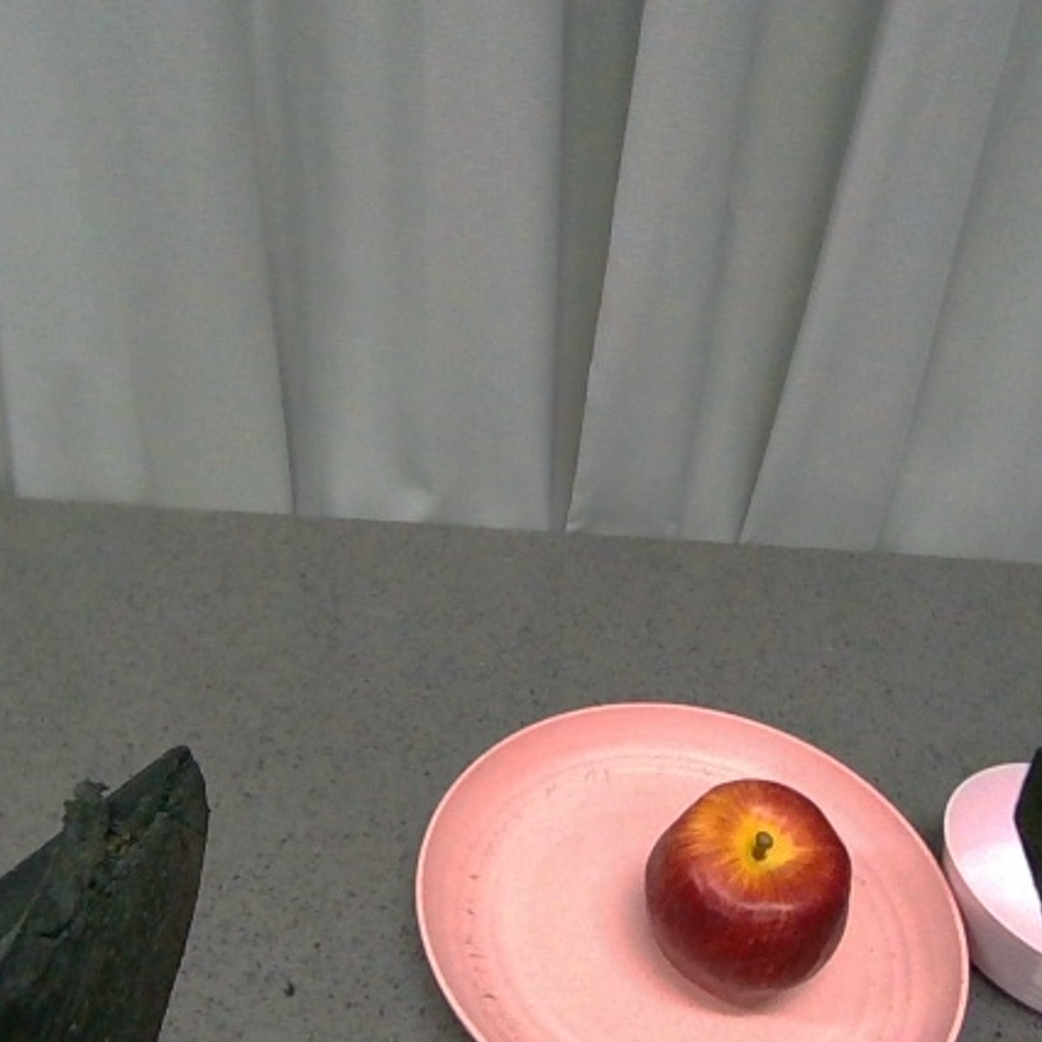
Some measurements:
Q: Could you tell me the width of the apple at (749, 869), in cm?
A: I'd say 8.1 cm.
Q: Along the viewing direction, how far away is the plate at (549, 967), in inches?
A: About 15.8 in from the camera.
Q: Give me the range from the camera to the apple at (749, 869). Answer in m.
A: Looks like 0.362 m.
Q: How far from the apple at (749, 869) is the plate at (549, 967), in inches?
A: Estimated: 3.8 in.
